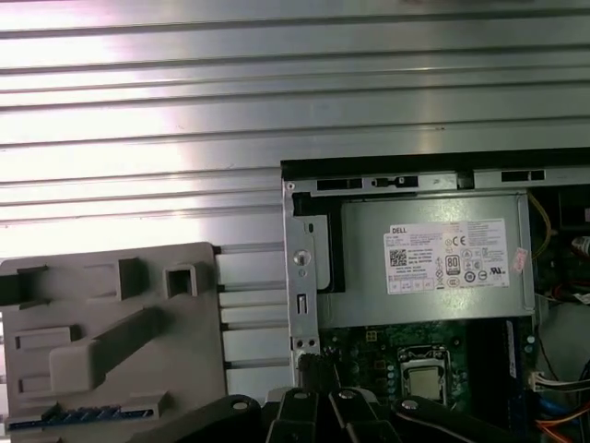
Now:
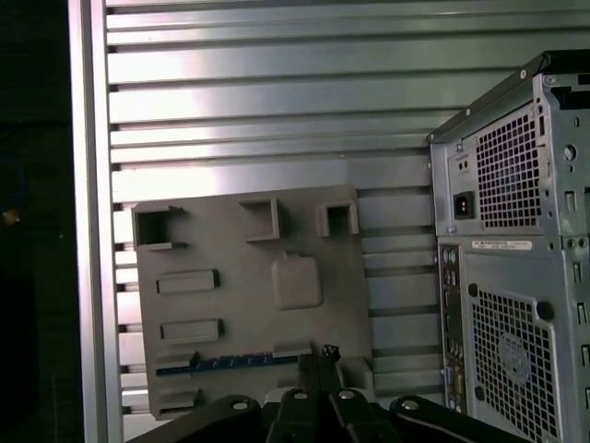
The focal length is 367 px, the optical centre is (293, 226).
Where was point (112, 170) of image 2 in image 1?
out of view
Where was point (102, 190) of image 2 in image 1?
out of view
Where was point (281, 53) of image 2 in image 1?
[145, 115]
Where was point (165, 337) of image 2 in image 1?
[23, 390]
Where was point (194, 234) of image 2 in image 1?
[57, 291]
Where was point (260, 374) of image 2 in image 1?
[119, 424]
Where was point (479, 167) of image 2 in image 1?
hidden
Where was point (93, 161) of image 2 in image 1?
out of view
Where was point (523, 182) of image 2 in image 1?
hidden
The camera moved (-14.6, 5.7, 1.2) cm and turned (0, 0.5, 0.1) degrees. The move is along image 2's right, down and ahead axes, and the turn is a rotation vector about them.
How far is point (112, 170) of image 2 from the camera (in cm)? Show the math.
In image 1: out of view, so can't triangulate
Estimated depth ≈ 36.2 cm
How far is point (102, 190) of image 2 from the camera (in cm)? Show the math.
In image 1: out of view, so can't triangulate
Estimated depth ≈ 35.8 cm
